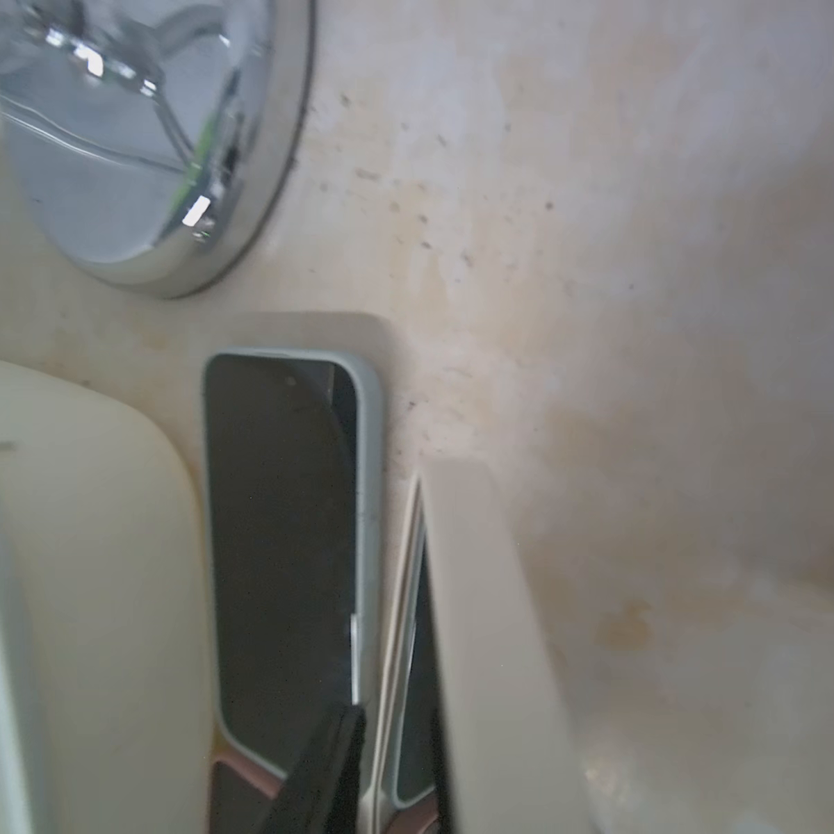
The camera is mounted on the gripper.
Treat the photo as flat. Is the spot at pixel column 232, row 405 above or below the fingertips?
Above
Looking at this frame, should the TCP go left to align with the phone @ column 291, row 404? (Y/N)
Y
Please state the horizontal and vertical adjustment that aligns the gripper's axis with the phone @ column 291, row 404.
46 mm to the left and 28 mm up
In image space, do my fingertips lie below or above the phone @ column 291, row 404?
Below
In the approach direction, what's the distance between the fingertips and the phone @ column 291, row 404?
Approximately 81 mm
